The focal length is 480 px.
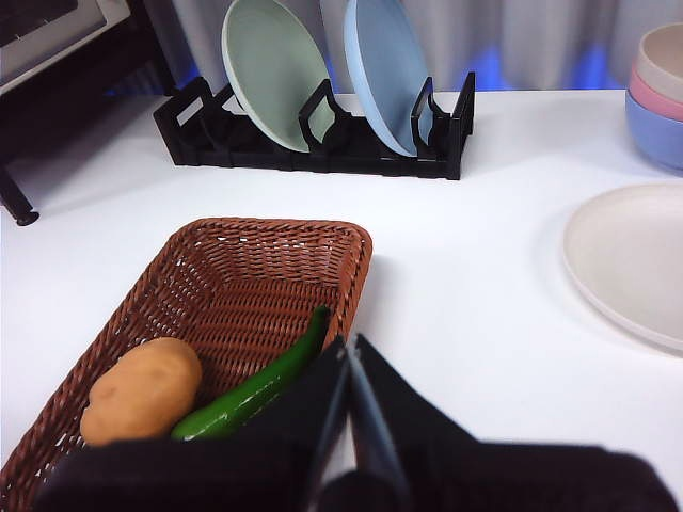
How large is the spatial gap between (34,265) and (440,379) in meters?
0.500

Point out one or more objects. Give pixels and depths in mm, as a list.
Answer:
- tan potato (142, 389): 334 mm
- green cucumber (257, 387): 351 mm

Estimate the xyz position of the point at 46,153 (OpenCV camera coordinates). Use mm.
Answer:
(-518, -173, 825)

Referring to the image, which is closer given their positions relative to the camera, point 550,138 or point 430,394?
point 430,394

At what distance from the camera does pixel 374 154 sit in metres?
0.622

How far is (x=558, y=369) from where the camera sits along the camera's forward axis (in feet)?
1.237

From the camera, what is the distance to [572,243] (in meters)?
0.449

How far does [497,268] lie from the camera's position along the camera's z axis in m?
0.470

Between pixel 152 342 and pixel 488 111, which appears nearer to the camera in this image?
pixel 152 342

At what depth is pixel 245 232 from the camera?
1.536 ft

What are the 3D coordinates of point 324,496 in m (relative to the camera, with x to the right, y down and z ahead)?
(-0.005, 0.044, 0.088)

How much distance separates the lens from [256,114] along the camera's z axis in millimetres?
587

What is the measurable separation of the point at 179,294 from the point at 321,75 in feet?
1.332

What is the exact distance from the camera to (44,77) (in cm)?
68.5

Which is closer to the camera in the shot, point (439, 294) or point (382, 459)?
point (382, 459)

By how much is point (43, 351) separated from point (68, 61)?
0.477 m

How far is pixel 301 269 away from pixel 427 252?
5.26 inches

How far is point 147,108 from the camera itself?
2.996 ft
